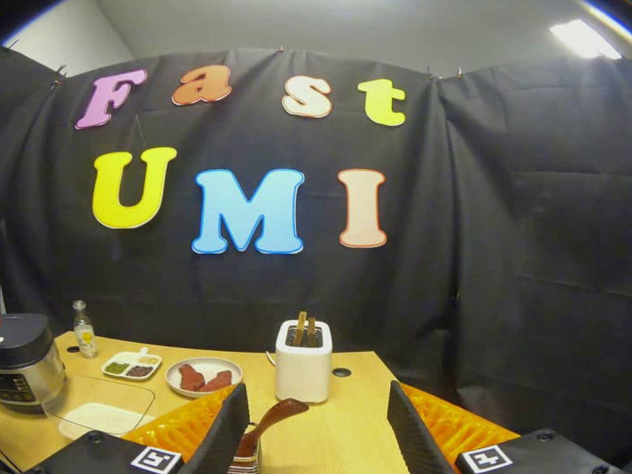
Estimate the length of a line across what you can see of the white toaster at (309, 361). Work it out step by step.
Real size ≈ 12.1 cm
Edges: (276, 360), (331, 362)
Size in pixels = sqrt((331 - 276)^2 + (362 - 360)^2) = 55 px
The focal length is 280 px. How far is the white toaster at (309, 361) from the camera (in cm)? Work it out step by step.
Distance = focal length * real size / size in pixels = 280 * 12.1 / 55 = 61.6 cm
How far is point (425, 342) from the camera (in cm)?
101.2
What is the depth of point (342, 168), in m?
0.944
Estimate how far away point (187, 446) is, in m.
0.074
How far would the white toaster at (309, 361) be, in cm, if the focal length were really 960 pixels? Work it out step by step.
Distance = focal length * real size / size in pixels = 960 * 12.1 / 55 = 211.2 cm
